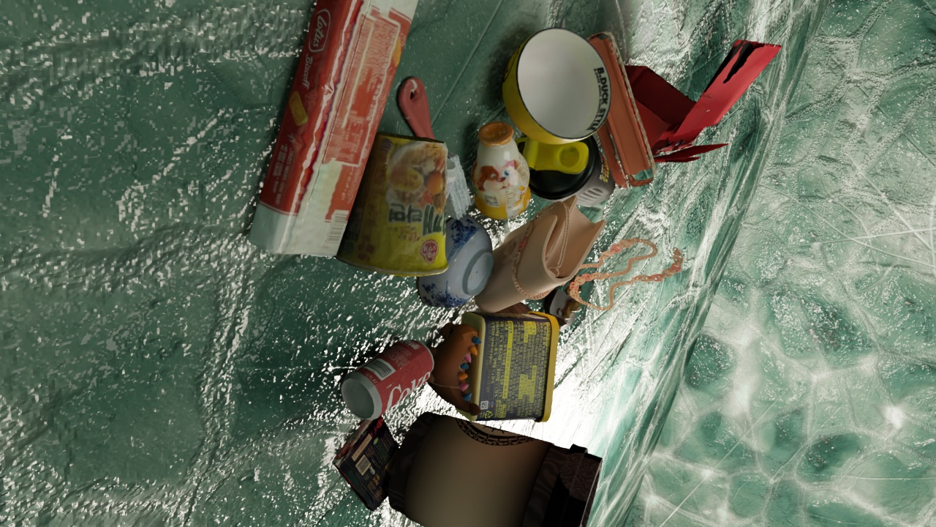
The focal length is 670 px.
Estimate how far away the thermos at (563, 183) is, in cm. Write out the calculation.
Edges: (533, 194), (604, 160)
Actual size across the view ~ 9.8 cm
Size in the image = sqrt((604 - 533)**2 + (194 - 160)**2) = 79 px
Depth = focal length * actual size / size in the image = 670 * 9.8 / 79 = 83.1 cm
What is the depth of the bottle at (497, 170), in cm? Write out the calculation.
Edges: (497, 121), (503, 220)
Actual size across the view ~ 10.5 cm
Size in the image = sqrt((503 - 497)**2 + (220 - 121)**2) = 99 px
Depth = focal length * actual size / size in the image = 670 * 10.5 / 99 = 71.1 cm
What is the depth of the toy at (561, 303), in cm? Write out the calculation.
Edges: (552, 290), (572, 322)
Actual size across the view ~ 6.1 cm
Size in the image = sqrt((572 - 552)**2 + (322 - 290)**2) = 38 px
Depth = focal length * actual size / size in the image = 670 * 6.1 / 38 = 107.6 cm
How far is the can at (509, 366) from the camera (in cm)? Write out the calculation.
Edges: (509, 313), (509, 420)
Actual size across the view ~ 13.3 cm
Size in the image = 420 - 313 = 107 px
Depth = focal length * actual size / size in the image = 670 * 13.3 / 107 = 83.3 cm
